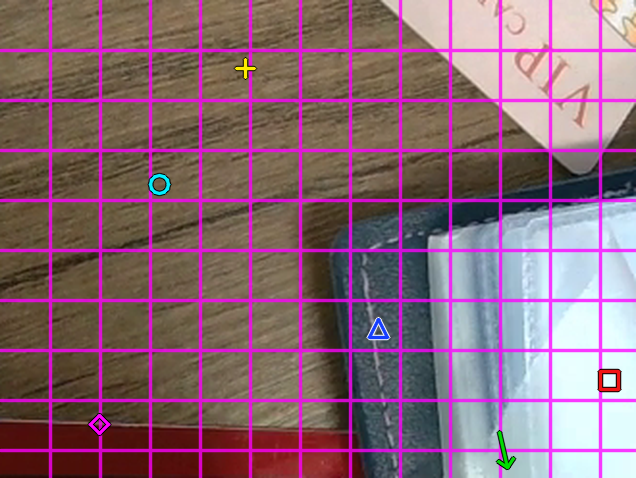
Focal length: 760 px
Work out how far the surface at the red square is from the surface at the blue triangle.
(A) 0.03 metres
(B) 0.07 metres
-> A
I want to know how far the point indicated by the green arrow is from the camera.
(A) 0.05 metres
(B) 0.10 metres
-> B
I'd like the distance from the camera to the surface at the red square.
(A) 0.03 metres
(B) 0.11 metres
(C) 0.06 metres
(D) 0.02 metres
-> B
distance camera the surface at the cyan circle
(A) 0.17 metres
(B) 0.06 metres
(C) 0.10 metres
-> C
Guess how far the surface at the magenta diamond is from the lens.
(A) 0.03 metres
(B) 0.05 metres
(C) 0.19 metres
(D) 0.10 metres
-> D
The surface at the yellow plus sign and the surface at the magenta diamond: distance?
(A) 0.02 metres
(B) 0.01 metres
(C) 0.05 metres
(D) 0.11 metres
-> C
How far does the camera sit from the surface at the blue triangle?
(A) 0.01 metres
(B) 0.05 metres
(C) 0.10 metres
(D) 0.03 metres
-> C
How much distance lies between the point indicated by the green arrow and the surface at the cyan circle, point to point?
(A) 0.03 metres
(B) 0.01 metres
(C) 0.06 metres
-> C
